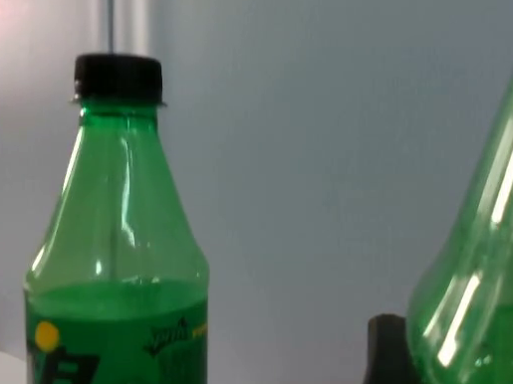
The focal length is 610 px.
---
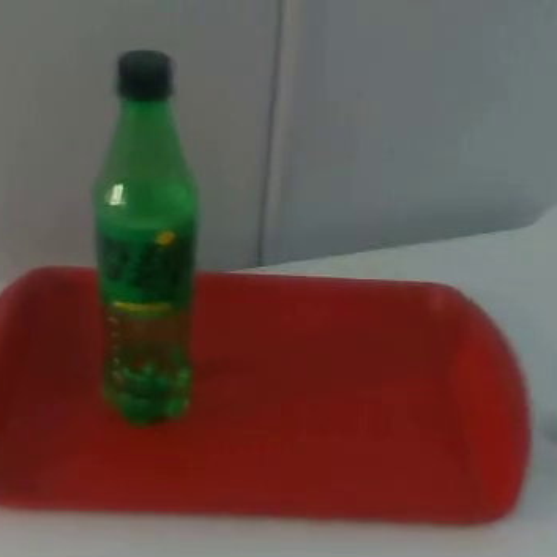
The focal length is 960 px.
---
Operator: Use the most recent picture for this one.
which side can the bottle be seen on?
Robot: left
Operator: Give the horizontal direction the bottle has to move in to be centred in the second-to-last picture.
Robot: right
